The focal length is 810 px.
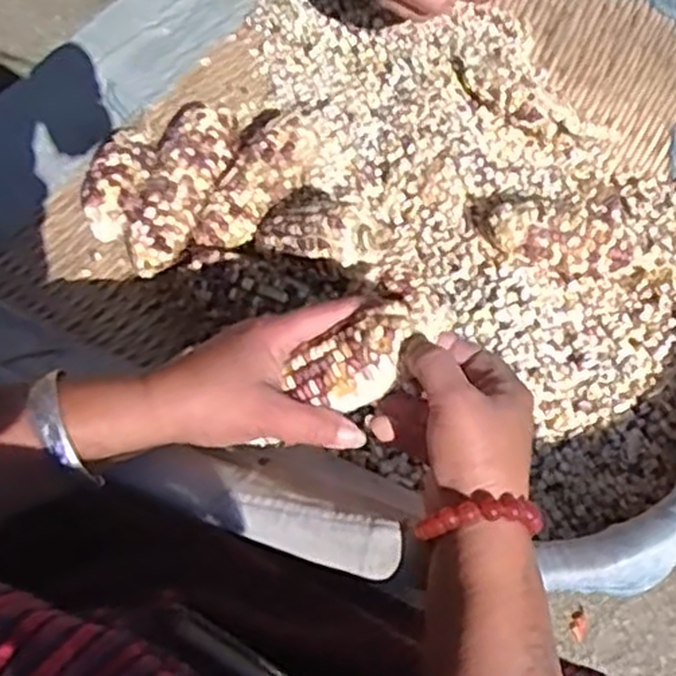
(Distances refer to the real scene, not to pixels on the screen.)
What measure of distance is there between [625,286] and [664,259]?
39 mm

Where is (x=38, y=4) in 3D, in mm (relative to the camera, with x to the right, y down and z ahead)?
(-393, -440, 1110)

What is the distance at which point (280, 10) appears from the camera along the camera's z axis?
2.577 ft

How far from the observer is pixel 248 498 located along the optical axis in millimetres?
433

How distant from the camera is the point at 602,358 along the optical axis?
55.8 centimetres

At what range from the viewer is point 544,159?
0.685m

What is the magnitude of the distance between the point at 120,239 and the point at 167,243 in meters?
0.041

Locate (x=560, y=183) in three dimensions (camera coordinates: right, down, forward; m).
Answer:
(0.186, -0.128, 0.661)

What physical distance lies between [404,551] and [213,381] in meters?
0.129

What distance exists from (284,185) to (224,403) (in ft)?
0.923

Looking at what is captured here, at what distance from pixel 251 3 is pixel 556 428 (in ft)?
1.688

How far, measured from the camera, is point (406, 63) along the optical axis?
0.707m

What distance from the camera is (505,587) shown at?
1.115 feet

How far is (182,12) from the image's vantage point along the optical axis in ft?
2.593

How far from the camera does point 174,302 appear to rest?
622 mm

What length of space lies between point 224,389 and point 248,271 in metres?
0.187

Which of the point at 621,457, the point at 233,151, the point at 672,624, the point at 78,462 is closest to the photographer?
the point at 78,462

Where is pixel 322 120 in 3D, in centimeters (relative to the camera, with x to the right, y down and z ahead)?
(-1.2, -18.4, 69.2)

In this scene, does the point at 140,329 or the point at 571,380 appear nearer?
the point at 571,380

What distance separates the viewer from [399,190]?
661 mm

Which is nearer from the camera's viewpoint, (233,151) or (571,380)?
(571,380)

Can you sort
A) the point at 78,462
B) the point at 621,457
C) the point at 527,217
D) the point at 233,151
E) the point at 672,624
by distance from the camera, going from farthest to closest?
the point at 672,624
the point at 233,151
the point at 527,217
the point at 621,457
the point at 78,462

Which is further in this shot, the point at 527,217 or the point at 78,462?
the point at 527,217
